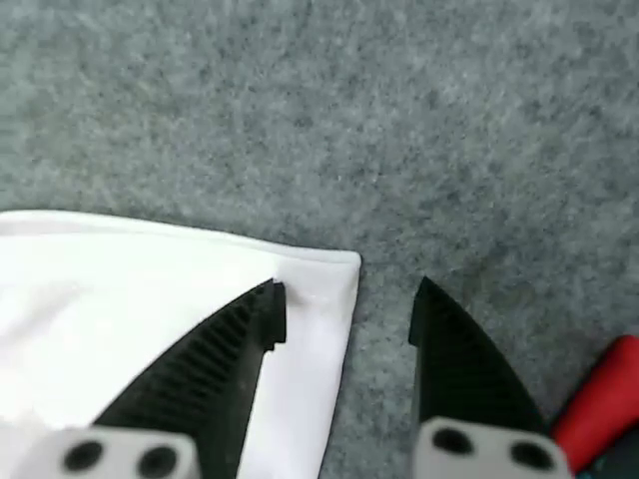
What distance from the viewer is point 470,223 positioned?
0.405ft

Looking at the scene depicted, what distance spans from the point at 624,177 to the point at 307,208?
0.272ft

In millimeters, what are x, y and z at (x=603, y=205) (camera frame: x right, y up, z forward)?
(77, 7, 121)

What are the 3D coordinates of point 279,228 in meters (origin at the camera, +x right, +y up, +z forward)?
(-0.010, 0.001, 0.126)

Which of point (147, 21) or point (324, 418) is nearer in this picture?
point (147, 21)

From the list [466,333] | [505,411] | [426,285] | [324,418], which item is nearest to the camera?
[505,411]

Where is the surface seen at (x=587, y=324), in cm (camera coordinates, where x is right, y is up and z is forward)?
(8.1, -2.7, 13.4)

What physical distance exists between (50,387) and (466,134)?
14.9 cm

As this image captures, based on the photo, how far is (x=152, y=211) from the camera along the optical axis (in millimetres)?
125

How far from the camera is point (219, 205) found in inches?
4.87

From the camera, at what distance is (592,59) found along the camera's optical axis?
0.108 metres

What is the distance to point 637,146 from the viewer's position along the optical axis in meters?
0.115

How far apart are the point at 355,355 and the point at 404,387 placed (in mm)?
20

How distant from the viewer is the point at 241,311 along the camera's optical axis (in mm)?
114

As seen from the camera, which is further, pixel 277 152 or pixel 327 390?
pixel 327 390

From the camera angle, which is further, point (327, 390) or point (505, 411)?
point (327, 390)

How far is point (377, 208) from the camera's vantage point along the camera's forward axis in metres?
0.123

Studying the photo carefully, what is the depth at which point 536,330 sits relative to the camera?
135 mm

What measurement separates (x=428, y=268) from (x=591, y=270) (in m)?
0.045

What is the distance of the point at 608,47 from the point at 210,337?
0.378 feet

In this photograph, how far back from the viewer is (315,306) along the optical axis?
0.133m

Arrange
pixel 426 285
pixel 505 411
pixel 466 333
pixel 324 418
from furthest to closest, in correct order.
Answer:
pixel 324 418 → pixel 426 285 → pixel 466 333 → pixel 505 411

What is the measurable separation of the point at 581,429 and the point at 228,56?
14.6cm
